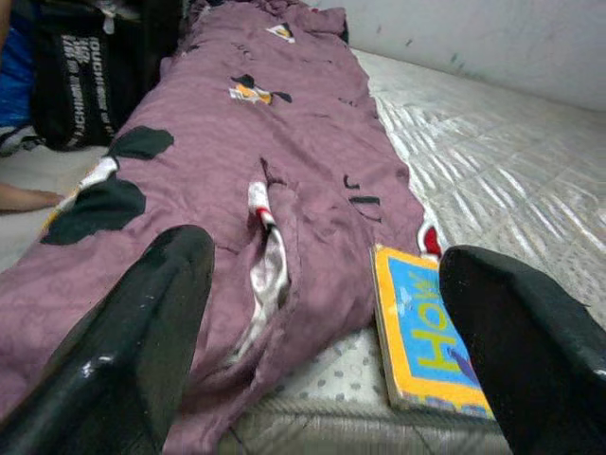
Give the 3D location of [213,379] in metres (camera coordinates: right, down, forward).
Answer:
(-0.057, 0.093, 0.233)

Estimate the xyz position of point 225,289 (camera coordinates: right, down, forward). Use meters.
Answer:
(-0.055, 0.043, 0.263)

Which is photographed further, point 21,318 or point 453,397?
point 453,397

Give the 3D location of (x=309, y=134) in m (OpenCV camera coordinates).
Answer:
(0.004, -0.147, 0.612)

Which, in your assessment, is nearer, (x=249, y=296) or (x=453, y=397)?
(x=249, y=296)

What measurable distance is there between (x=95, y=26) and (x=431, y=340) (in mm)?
1098

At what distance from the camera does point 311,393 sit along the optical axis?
0.284 meters

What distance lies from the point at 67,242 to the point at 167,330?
1.020 feet

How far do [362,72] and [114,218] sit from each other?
817mm

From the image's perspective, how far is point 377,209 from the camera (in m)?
0.459

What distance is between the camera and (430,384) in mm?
294

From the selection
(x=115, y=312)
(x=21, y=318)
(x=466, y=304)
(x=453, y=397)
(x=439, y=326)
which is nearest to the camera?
(x=115, y=312)

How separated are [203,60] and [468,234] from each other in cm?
62.1

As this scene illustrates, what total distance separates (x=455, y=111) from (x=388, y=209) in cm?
70.1

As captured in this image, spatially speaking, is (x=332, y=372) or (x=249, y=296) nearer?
(x=249, y=296)

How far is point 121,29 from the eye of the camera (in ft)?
3.279

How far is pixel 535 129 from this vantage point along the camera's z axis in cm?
108.8

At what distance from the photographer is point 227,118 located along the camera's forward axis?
591mm

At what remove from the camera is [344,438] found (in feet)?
0.914

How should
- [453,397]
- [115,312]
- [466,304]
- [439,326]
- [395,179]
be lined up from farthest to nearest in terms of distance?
[395,179] → [439,326] → [453,397] → [466,304] → [115,312]

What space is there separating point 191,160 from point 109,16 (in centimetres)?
76.8

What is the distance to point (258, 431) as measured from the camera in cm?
26.7

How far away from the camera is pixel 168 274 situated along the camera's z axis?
0.073 m
